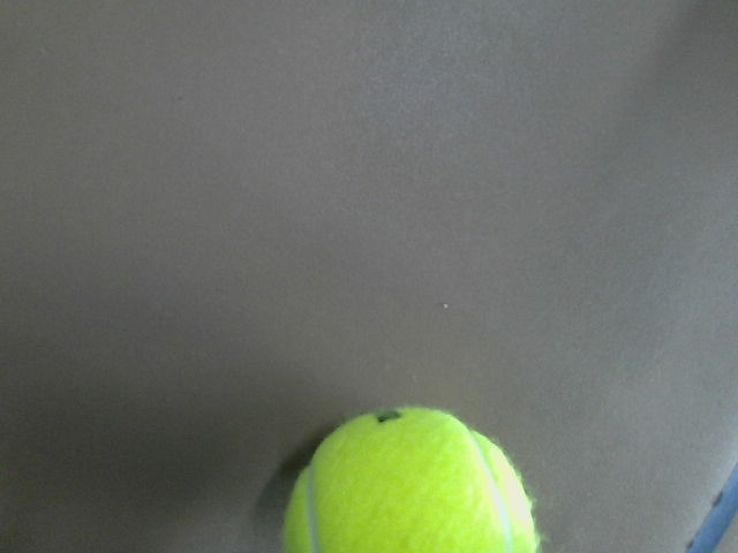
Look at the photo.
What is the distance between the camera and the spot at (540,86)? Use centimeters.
18.4
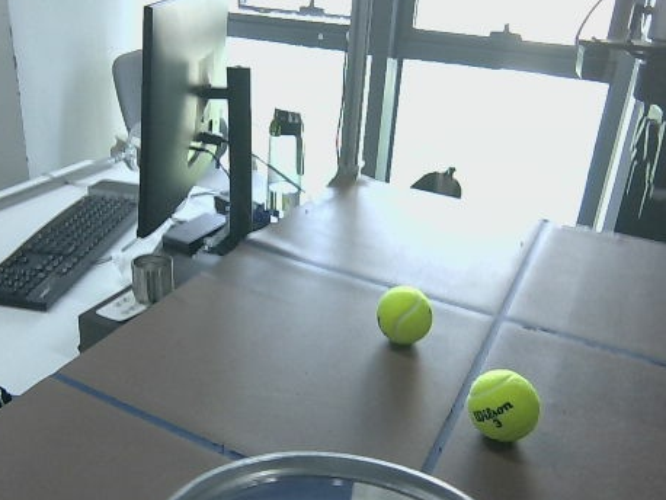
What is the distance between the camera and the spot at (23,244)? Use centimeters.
117.4
